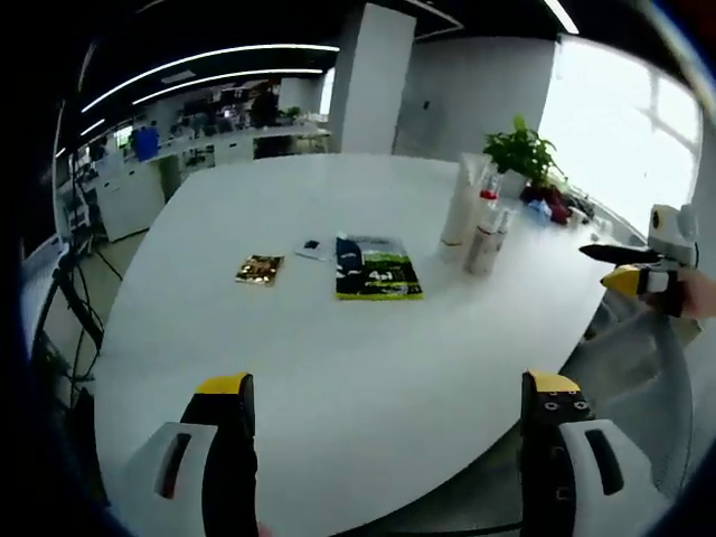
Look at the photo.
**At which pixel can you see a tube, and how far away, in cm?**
(460, 203), 33.8 cm

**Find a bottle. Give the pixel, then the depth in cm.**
(484, 227), 33.4 cm

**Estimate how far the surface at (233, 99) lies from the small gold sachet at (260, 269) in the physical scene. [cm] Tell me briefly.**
I get 491.7 cm.

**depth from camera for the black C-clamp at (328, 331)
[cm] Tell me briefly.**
The camera can't see the black C-clamp from here.

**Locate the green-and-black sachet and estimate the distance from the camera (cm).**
(377, 269), 35.1 cm

